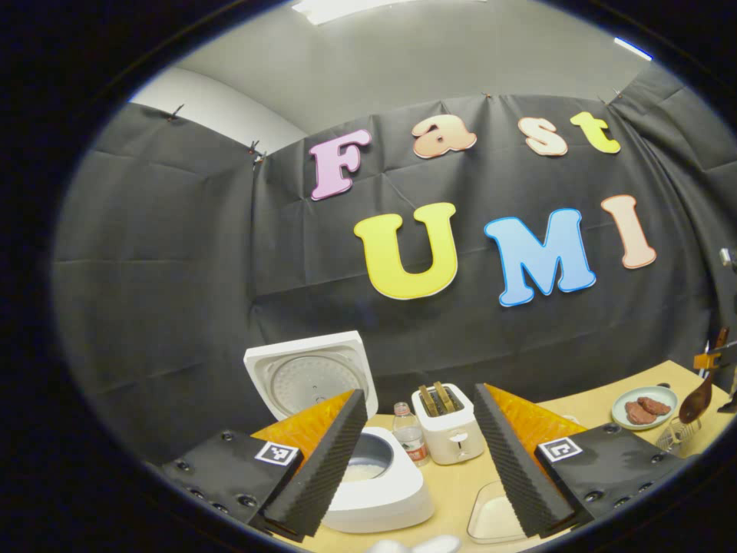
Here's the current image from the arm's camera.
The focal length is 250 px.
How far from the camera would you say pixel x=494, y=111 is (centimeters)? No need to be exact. 72 centimeters
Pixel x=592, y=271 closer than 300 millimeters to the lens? no
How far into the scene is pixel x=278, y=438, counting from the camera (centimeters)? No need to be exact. 8 centimeters
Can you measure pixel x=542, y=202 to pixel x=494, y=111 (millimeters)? 529 millimeters
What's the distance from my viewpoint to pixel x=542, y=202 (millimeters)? 651 millimeters
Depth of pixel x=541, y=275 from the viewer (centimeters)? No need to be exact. 64 centimeters
